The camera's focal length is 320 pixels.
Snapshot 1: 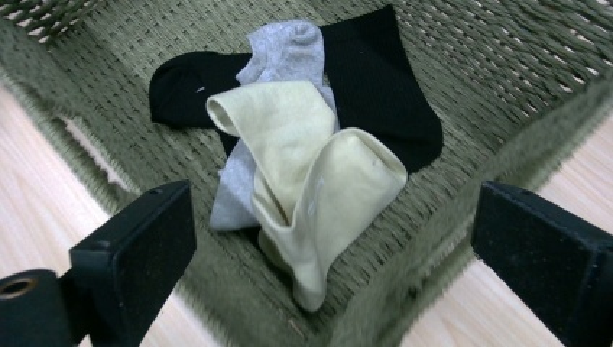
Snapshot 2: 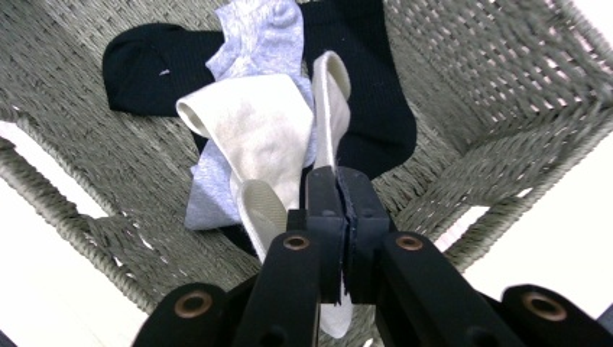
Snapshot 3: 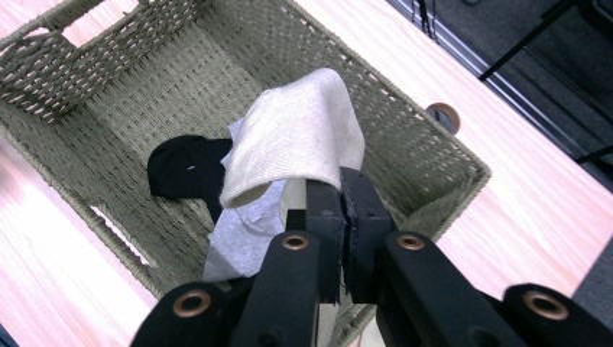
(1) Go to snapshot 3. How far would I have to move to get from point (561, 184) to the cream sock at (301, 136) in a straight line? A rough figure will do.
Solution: Estimated: 0.44 m.
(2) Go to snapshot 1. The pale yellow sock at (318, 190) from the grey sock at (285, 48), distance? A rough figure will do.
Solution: They're about 0.12 m apart.
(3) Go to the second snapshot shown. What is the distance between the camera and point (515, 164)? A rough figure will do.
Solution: Roughly 0.19 m from the viewpoint.
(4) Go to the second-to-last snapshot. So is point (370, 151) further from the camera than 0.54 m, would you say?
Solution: No.
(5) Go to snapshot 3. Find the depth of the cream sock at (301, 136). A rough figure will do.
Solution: Approximately 0.11 m.
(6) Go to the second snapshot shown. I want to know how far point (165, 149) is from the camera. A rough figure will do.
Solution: Looks like 0.26 m.
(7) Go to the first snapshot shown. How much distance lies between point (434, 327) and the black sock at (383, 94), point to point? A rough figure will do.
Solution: It comes to 0.19 m.
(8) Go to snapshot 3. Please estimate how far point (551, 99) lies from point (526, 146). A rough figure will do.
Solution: About 0.99 m apart.
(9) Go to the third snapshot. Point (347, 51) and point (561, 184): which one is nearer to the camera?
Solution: Point (347, 51).
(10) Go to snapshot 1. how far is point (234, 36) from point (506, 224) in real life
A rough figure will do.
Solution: approx 0.29 m
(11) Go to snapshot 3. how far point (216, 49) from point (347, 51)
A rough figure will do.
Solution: approx 0.20 m
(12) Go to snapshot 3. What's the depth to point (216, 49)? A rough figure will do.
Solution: Its depth is about 0.40 m.
